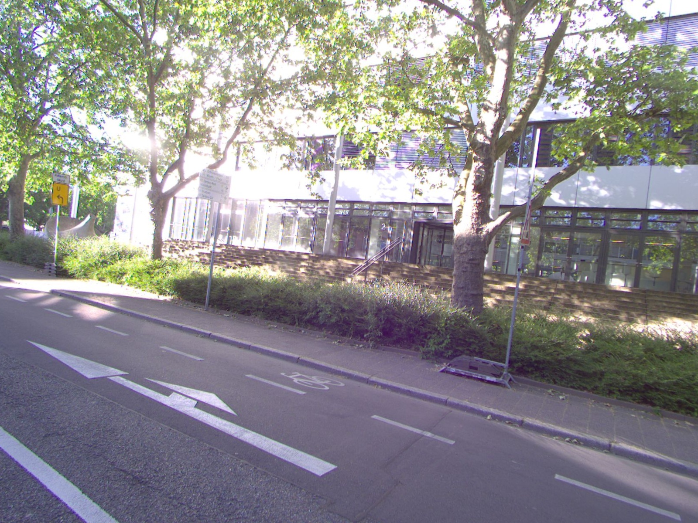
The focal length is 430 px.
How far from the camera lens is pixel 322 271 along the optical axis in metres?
18.3

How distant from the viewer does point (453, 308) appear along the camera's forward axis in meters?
8.63

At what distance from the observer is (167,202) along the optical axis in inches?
567

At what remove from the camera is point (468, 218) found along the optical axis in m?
8.79

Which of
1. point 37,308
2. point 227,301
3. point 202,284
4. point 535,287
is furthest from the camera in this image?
point 535,287

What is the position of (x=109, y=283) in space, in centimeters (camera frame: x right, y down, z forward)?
(-781, 69, 1378)

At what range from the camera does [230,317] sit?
35.2 feet

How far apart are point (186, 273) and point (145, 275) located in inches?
57.5

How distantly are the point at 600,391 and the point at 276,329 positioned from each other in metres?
6.45

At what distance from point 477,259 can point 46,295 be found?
1096 centimetres

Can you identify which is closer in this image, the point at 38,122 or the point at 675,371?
the point at 675,371

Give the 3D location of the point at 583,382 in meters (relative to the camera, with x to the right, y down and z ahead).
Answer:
(3.87, 1.93, 7.20)

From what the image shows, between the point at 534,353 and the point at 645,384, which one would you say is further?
the point at 534,353

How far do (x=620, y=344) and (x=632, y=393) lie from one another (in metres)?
1.09

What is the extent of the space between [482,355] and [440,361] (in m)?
0.77

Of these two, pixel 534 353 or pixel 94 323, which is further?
pixel 94 323

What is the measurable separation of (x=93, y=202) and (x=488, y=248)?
196 ft

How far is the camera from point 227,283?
38.6ft

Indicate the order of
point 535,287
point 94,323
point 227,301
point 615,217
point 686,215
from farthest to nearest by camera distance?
point 615,217, point 686,215, point 535,287, point 227,301, point 94,323

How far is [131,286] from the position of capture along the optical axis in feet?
43.6

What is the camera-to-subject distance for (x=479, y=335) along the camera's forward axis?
7925 mm

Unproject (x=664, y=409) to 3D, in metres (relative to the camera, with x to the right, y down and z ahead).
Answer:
(4.72, 2.14, 6.55)

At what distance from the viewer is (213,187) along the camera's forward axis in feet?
35.9
